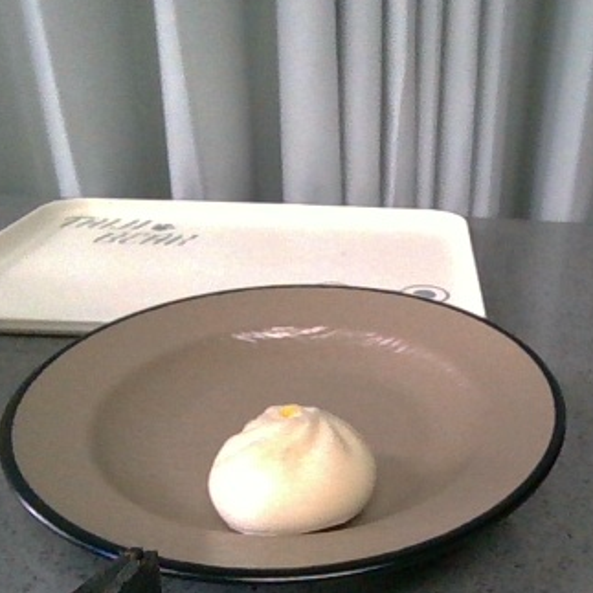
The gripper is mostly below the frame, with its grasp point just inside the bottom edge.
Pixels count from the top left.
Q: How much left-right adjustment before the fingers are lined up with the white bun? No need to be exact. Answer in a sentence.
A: The TCP must translate sideways to align with the white bun, by 4 cm left.
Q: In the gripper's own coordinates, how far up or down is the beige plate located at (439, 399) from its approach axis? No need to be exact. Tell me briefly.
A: The gripper should go 10 cm down.
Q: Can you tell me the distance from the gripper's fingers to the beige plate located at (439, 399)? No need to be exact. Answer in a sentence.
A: The beige plate is located 25 cm from the end effector's fingertips.
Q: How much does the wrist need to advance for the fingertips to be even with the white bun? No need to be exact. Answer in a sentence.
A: Ignoring sideways offset, the white bun is ahead of the fingertips along the tool axis by 12 cm.
